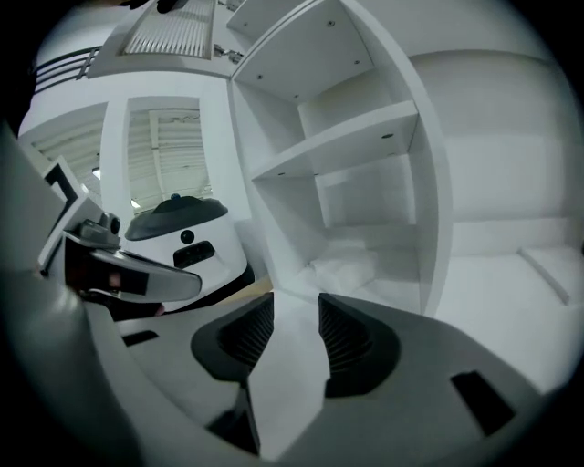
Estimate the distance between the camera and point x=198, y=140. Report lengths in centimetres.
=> 232.3 cm
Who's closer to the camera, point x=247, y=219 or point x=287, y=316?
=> Point x=287, y=316
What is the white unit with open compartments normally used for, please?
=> Storing or displaying items
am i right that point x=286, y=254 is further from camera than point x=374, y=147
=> Yes
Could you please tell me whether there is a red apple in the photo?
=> No, there is no red apple in the photo.
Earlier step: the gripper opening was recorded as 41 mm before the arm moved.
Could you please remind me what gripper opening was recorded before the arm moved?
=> The recorded gripper opening was 41 mm.
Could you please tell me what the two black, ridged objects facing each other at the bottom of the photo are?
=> They are the fingers of the gripper.
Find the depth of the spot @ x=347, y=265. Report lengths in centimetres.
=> 25.1 cm
